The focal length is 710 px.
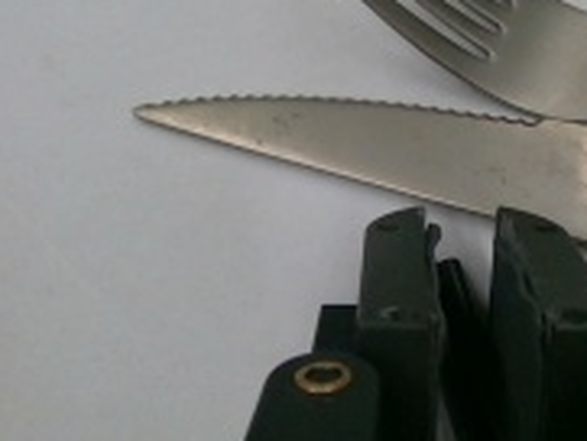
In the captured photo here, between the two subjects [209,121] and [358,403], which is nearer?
[358,403]

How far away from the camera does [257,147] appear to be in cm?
12.4

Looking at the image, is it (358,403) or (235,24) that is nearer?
(358,403)

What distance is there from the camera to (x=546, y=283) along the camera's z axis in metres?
0.074

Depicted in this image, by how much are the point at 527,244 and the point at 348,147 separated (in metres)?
0.044

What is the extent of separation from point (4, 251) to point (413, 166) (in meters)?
0.071

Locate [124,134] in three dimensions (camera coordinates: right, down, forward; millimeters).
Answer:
(-30, -16, 132)

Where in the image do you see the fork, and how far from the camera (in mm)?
(546, 47), 119 mm

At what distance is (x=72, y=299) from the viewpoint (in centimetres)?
12.3

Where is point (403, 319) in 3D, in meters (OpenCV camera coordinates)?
(0.012, 0.010, 0.073)

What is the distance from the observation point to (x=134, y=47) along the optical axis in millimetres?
138

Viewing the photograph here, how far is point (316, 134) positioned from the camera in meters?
0.123

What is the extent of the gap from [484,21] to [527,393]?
0.077 m

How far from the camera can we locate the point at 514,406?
76 mm

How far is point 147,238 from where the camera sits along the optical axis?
12.4 centimetres

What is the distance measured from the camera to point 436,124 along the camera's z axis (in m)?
0.118

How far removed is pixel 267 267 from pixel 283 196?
13 millimetres

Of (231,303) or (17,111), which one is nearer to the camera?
(231,303)
